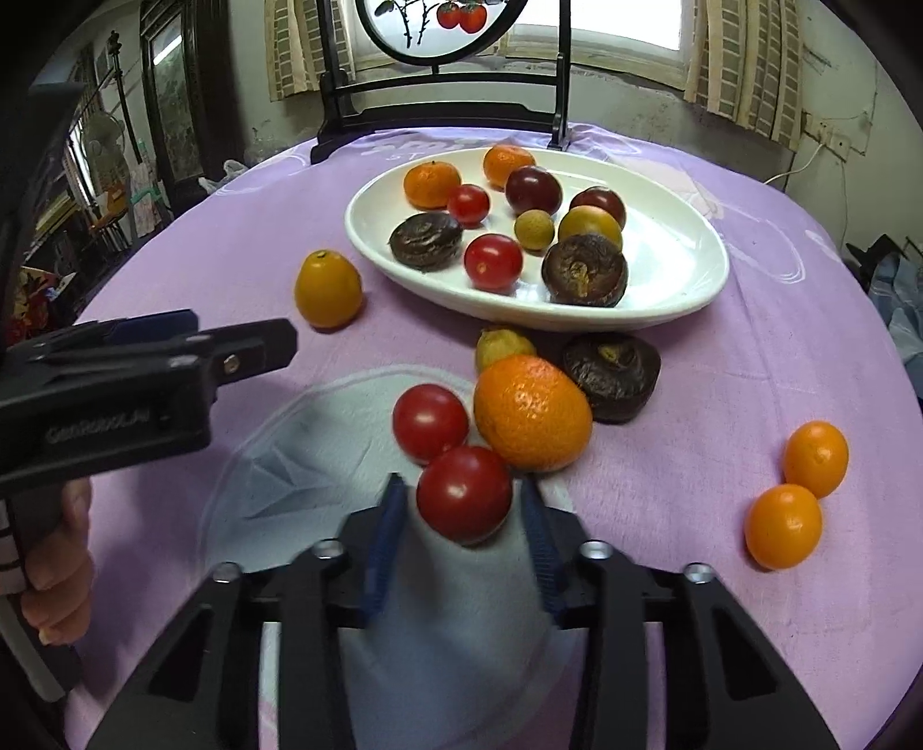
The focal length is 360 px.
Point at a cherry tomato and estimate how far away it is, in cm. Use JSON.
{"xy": [465, 495], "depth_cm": 10.2}
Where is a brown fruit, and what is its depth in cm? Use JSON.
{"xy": [612, 375], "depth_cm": 13.3}
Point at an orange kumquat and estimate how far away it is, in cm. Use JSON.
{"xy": [327, 290], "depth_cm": 16.1}
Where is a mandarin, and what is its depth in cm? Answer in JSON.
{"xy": [534, 413], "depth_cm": 10.9}
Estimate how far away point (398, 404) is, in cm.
13.3
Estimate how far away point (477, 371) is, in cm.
15.0
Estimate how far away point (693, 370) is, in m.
0.157
